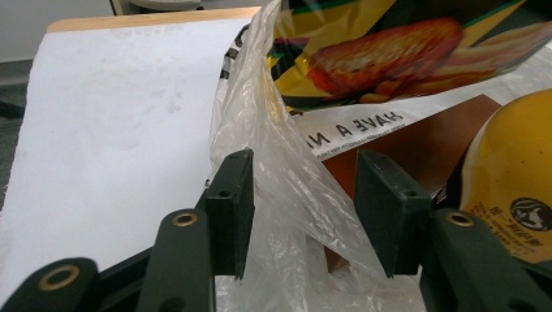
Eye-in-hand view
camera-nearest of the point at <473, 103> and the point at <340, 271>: point at <340, 271>
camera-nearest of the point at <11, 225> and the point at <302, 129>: point at <11, 225>
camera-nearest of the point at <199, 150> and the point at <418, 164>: point at <418, 164>
